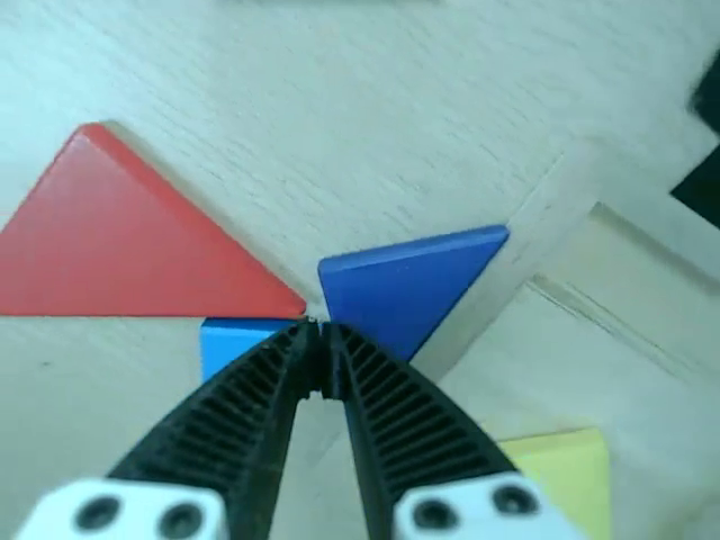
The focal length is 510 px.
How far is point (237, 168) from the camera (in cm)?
13.2
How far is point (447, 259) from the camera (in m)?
0.133
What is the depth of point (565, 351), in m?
0.145
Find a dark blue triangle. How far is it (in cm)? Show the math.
Pixel: (411, 287)
Edges: (411, 241), (429, 335)
Span in the image = sqrt((429 - 411)^2 + (335 - 241)^2) = 96 px
Physical span ≈ 2.7 cm
Distance from the camera = focal length * physical span / span in the image = 510 * 2.7 / 96 = 14.3 cm
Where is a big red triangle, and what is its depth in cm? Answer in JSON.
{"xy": [135, 248], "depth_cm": 13.4}
